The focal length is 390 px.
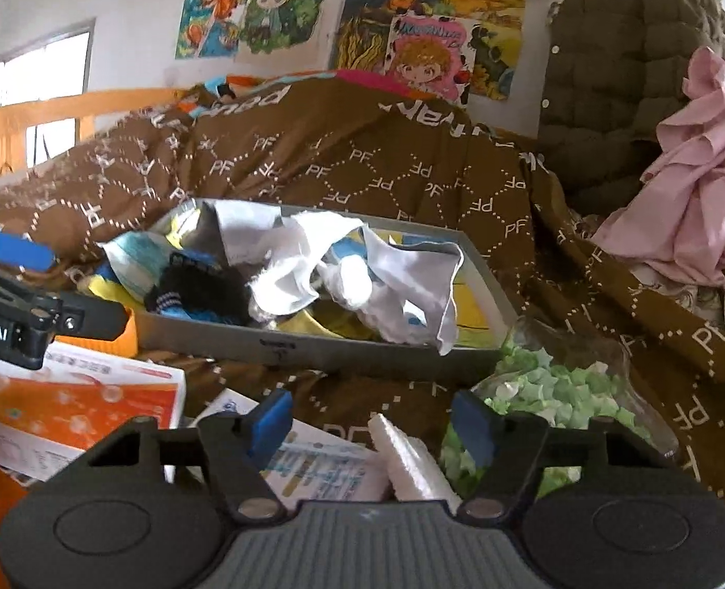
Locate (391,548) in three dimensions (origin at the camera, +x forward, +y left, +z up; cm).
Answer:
(4.6, -0.4, -3.6)

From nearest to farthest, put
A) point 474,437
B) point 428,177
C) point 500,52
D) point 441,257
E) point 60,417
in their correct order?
point 474,437 < point 60,417 < point 441,257 < point 428,177 < point 500,52

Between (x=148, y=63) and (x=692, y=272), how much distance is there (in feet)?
5.159

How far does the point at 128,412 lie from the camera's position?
17.0cm

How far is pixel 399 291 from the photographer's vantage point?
0.764 feet

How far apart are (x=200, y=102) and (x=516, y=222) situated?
829 millimetres

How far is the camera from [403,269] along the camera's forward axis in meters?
0.238

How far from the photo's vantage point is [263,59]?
100.4cm

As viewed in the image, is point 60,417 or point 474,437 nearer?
point 474,437

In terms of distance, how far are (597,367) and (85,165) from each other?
639mm

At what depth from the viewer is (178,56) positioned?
1.021m

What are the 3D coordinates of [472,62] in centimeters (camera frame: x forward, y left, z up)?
(92.2, -30.7, 66.6)

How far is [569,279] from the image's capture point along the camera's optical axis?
42.7 cm

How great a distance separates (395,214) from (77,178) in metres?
0.446

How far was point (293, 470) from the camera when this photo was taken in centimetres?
17.7

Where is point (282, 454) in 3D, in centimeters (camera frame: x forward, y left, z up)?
(18.4, 4.2, -8.2)

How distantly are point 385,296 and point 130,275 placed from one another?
21.7 cm

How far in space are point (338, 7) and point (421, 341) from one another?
1107 mm

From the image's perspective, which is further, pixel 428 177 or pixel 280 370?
pixel 428 177

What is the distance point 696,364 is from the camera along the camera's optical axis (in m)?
0.206

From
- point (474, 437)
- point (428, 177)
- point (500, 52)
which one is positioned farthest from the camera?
point (500, 52)

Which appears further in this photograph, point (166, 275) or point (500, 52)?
point (500, 52)

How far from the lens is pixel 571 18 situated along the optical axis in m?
0.590
